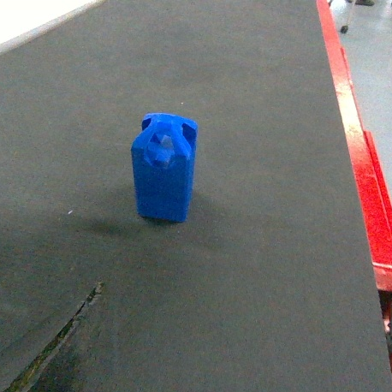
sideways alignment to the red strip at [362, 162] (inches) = 6.5 to the right
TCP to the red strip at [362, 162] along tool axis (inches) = 12.8
